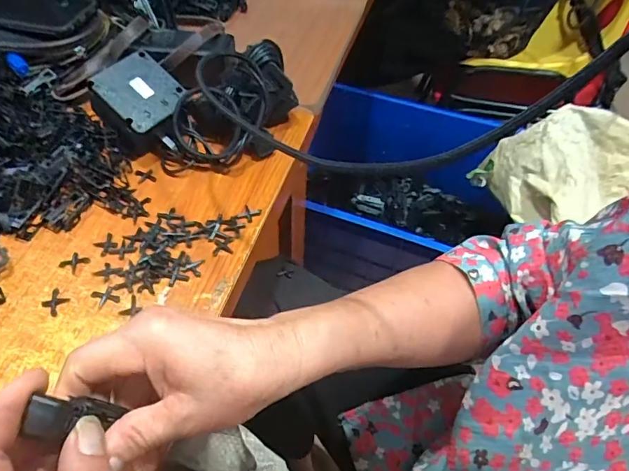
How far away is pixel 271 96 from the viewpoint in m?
0.461

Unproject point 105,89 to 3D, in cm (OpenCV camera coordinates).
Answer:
(-20.3, -14.3, 43.3)

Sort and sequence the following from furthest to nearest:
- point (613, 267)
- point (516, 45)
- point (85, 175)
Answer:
point (516, 45) > point (85, 175) > point (613, 267)

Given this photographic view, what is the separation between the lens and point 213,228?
0.407 metres

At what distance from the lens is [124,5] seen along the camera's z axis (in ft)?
2.013

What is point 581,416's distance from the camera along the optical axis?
10.10 inches

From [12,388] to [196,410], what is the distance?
8.4 cm

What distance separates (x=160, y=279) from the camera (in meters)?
0.369

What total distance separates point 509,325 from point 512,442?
0.085 meters

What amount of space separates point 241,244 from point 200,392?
18.3 centimetres

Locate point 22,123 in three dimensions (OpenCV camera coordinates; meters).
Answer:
(-0.297, -0.114, 0.447)

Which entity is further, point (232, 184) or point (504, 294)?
point (232, 184)

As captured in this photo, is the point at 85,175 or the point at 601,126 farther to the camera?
the point at 601,126

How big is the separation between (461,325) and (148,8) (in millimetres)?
581

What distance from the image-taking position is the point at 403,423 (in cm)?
45.8

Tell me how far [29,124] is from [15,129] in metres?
0.017

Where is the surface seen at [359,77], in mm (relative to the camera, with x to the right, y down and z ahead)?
(113, -402, 1169)

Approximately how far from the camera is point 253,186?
0.450 m

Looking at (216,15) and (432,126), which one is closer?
(216,15)

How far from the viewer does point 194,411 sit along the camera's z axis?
23.0 centimetres

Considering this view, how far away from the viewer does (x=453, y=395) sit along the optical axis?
46.2 centimetres

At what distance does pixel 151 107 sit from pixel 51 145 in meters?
0.108

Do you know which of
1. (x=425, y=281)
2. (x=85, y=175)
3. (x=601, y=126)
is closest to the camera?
(x=425, y=281)
